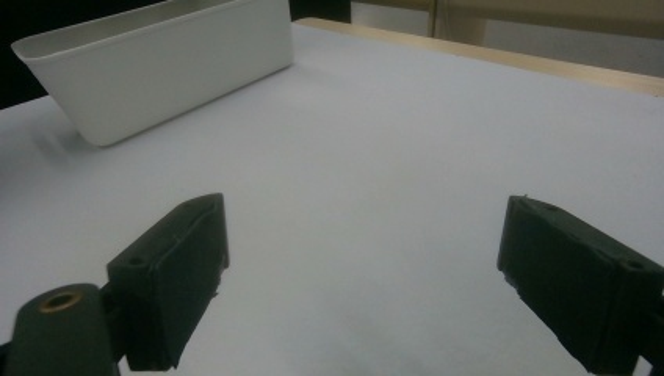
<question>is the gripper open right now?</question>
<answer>Yes, its two fingers are spread wide apart.</answer>
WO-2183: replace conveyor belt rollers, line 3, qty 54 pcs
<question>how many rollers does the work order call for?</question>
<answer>54 pcs</answer>
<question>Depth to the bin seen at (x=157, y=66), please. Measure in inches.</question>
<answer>13.1 in</answer>
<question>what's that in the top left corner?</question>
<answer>A white plastic bin</answer>
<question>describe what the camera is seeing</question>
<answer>A mostly empty white tabletop with a white plastic bin at the upper left and two dark gripper fingers in the foreground.</answer>
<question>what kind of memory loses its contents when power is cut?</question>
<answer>Volatile memory, such as RAM</answer>
